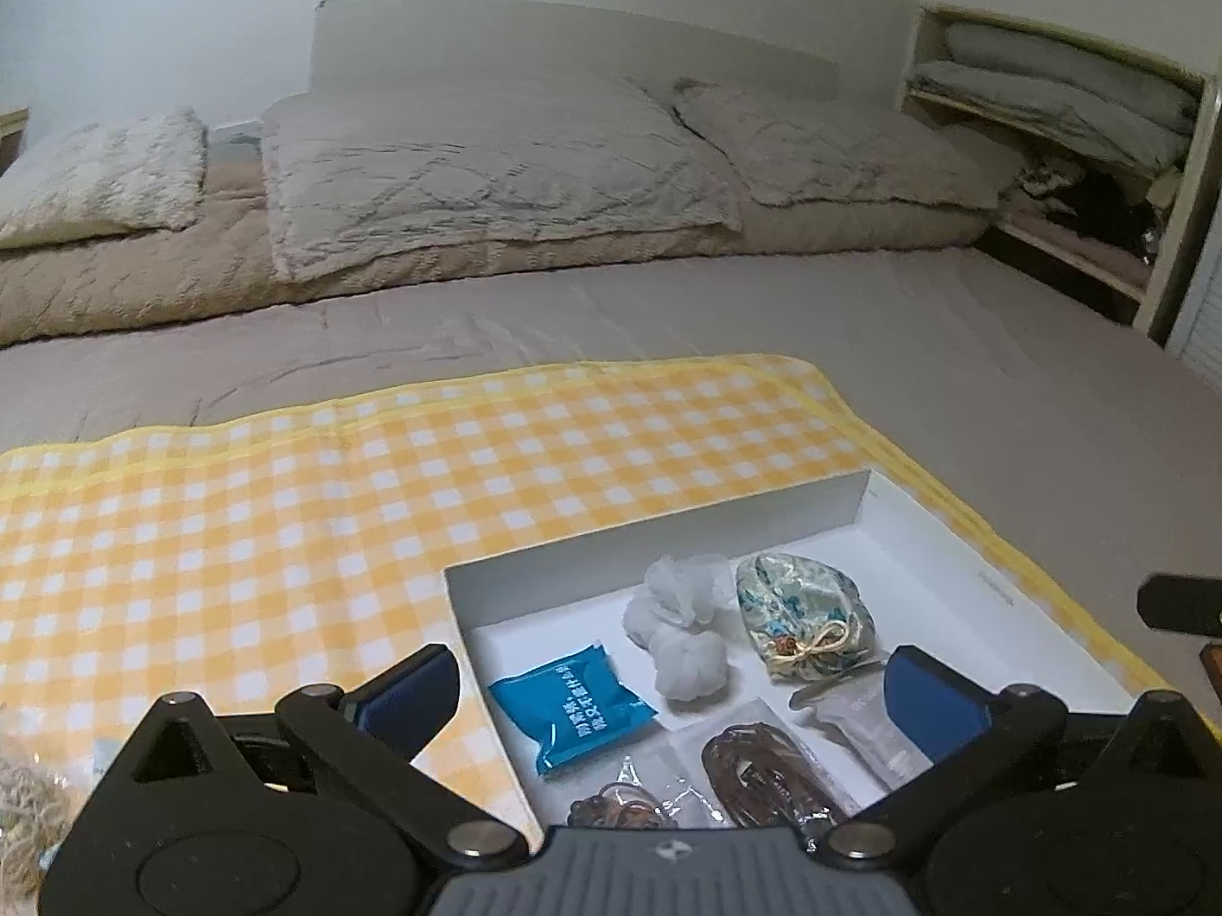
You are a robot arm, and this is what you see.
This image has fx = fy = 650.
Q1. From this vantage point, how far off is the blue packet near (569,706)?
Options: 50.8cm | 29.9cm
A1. 29.9cm

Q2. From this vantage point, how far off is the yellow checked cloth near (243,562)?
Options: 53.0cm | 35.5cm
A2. 35.5cm

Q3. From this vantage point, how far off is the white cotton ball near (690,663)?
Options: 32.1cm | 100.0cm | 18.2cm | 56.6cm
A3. 32.1cm

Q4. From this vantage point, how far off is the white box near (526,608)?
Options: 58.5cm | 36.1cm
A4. 36.1cm

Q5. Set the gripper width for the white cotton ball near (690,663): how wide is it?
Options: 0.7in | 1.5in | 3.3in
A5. 1.5in

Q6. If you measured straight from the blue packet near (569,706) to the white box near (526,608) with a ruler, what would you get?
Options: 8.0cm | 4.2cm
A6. 8.0cm

